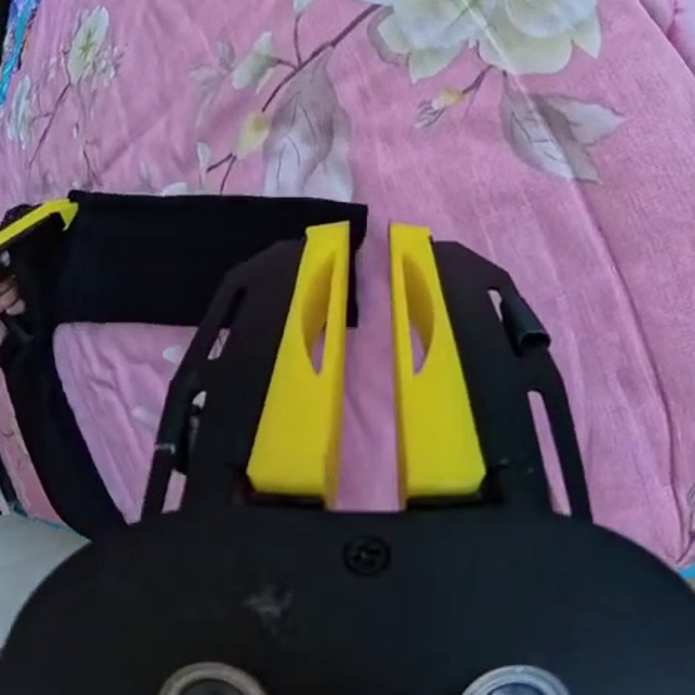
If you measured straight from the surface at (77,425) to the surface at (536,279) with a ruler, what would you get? 688 mm
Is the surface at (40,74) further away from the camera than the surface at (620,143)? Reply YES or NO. YES
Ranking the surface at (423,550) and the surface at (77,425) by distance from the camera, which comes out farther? the surface at (77,425)
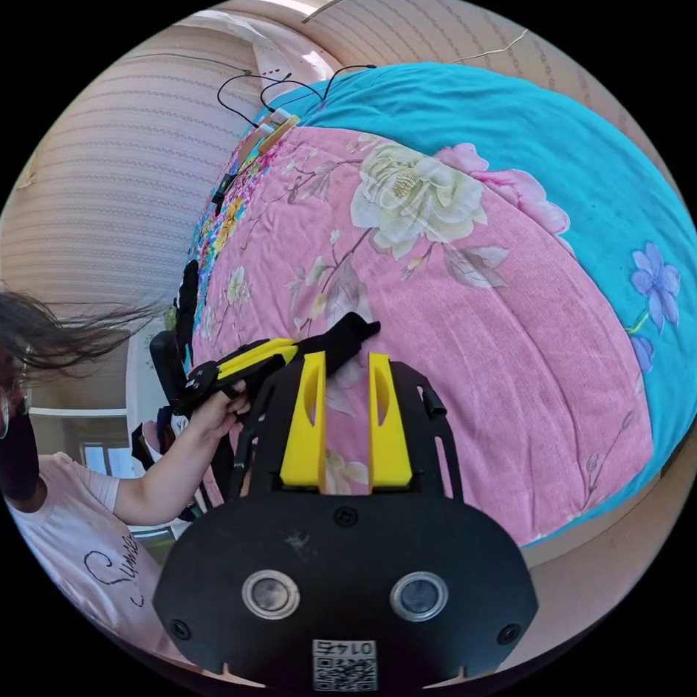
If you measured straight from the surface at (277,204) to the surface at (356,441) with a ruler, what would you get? 543 mm
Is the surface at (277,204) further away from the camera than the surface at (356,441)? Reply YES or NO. YES
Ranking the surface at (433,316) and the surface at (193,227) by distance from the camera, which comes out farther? the surface at (193,227)
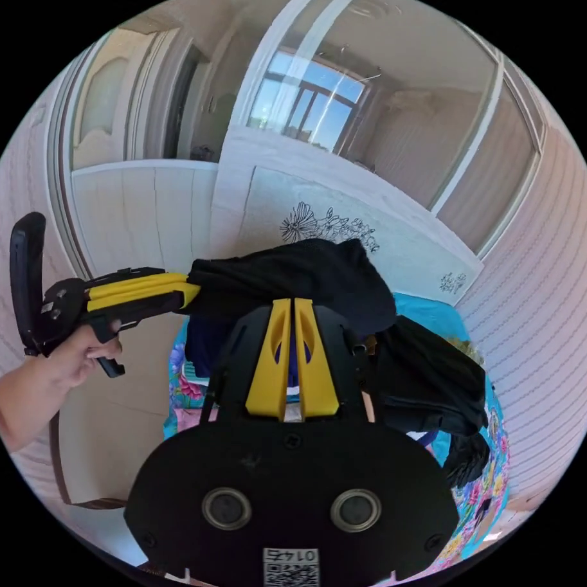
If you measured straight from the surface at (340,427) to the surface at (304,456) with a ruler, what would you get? 15 mm
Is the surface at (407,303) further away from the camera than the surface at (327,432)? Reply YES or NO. YES
